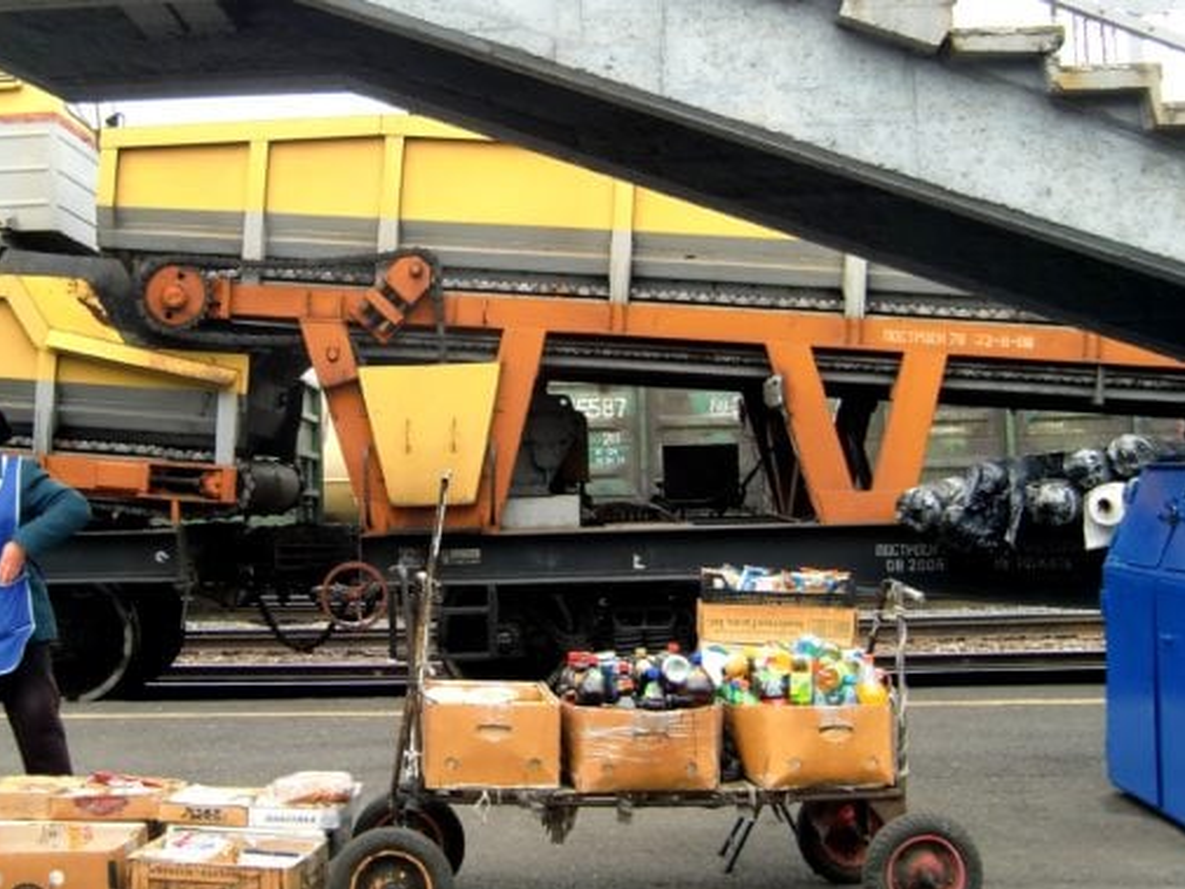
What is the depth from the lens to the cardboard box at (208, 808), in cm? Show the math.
Edge pixels: (161, 803), (251, 807)
True span across the view ≈ 28.9 cm
Span in pixels = √((251 − 161)² + (807 − 803)²) = 90 px
Focal length ≈ 1380 px
Distance from the camera = focal length × true span ÷ span in pixels = 1380 × 28.9 ÷ 90 = 443.1 cm
